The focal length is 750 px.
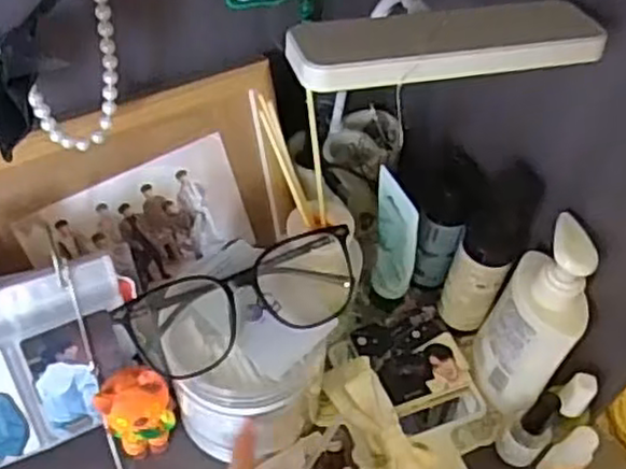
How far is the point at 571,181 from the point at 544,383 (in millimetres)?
137

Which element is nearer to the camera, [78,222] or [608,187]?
[608,187]

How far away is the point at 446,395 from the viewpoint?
0.532 m

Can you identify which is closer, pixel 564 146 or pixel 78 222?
pixel 564 146

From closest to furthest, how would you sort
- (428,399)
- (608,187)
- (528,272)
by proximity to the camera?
(608,187) < (528,272) < (428,399)

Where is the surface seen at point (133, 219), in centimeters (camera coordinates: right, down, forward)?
(-12.4, -1.0, 51.7)

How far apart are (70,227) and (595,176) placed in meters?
0.330

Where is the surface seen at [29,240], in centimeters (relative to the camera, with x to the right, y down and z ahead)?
(-18.6, 0.4, 49.0)

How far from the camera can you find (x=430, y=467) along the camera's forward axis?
0.498 m

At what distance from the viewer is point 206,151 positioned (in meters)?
0.518

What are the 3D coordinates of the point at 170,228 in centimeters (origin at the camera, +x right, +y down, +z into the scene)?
(-10.1, -0.4, 53.4)

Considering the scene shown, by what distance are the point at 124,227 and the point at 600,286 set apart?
31.0 centimetres

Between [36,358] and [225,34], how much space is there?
0.235 metres

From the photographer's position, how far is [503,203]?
1.566 ft

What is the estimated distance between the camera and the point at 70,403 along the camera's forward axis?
1.559 ft

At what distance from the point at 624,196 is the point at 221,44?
26.4 centimetres

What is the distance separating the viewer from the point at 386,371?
1.749ft

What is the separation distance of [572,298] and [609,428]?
516 mm

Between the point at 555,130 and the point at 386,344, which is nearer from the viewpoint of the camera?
the point at 555,130

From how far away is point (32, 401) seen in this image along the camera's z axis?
0.459 meters

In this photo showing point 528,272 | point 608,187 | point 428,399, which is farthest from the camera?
point 428,399

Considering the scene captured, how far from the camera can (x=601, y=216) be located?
0.434m

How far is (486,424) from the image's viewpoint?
530 mm
